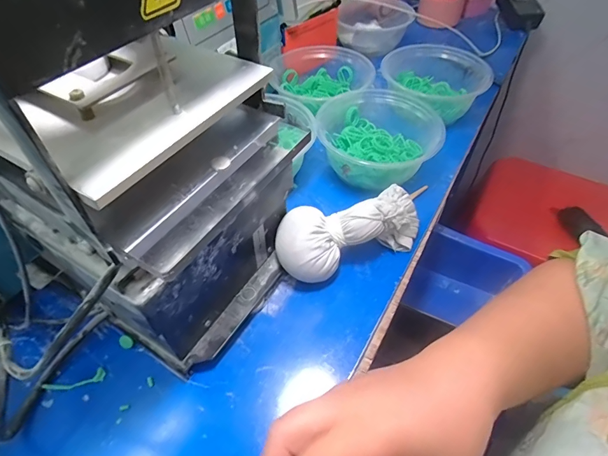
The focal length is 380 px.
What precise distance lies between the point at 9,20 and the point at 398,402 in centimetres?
21.8

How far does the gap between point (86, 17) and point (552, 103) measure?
104.3 centimetres

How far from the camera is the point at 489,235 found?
0.738m

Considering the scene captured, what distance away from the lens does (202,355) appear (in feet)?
0.951

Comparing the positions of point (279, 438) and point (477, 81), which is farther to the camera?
point (477, 81)

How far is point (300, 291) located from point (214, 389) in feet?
0.353

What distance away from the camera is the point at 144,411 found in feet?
0.917

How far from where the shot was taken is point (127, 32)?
150mm

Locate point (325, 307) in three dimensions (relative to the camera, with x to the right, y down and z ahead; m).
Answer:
(0.019, 0.070, 0.332)

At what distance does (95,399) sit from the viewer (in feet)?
0.938

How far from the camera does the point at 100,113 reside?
0.666ft

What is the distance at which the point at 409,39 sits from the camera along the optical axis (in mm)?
679

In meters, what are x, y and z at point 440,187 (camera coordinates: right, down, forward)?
(0.157, -0.046, 0.434)

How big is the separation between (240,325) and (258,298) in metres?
0.027

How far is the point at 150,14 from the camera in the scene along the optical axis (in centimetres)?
15.6

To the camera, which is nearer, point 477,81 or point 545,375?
point 545,375

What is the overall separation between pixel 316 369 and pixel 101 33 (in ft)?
0.846

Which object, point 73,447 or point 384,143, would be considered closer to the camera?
point 73,447

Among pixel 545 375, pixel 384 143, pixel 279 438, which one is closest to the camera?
pixel 279 438

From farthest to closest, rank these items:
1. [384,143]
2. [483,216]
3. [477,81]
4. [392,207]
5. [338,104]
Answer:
[483,216], [477,81], [338,104], [384,143], [392,207]

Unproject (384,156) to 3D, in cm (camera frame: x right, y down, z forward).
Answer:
(8.2, -7.2, 38.0)

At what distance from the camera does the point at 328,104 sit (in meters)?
0.436

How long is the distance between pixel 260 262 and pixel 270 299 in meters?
0.035
